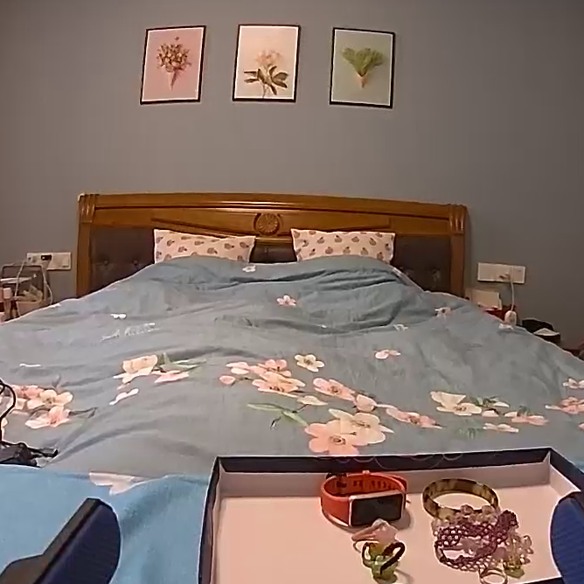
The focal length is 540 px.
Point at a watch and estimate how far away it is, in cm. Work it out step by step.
Location: (354, 501)
Endpoints: (321, 503), (404, 495)
Size in pixels = sqrt((404 - 321)^2 + (503 - 495)^2) = 83 px
True size ≈ 6.2 cm
Distance = focal length * true size / size in pixels = 540 * 6.2 / 83 = 40.3 cm
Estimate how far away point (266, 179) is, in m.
2.378
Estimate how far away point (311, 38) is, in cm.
224.8
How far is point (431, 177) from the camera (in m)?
2.433
